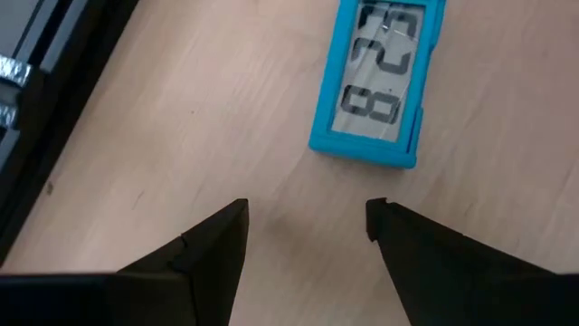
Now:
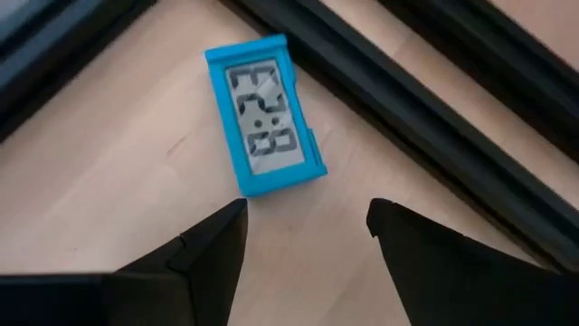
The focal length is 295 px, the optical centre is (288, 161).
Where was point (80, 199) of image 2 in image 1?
[174, 86]
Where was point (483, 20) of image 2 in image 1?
out of view
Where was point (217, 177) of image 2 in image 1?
[302, 27]
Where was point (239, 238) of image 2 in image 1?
on the gripper
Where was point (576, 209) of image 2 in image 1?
out of view
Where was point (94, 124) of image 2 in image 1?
[169, 13]
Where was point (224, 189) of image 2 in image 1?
[313, 38]
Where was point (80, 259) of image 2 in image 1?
[188, 142]
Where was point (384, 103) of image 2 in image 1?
out of view
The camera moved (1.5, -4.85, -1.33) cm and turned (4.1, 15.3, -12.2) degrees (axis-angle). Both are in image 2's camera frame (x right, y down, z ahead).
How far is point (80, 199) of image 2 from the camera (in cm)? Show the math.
In image 1: (174, 86)
Lens distortion: small
With the camera's turn undone = (174, 86) rotated by (-4.1, -15.3, 12.2) degrees = (95, 65)
Disparity in y = 65 - 199 = -134 px
Pixels from centre = 65 - 161 = -96 px
Depth = (focal length * move down - pixels from centre * move ahead) / disparity = (295 * (-4.85) - (-96) * (-1.33)) / (-134) = (-1430.75 - 127.68) / (-134) = -1558.43 / (-134) = 11.6 cm
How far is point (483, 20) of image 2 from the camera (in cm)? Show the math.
In image 1: out of view, so can't triangulate
Depth by eye: about 12.9 cm
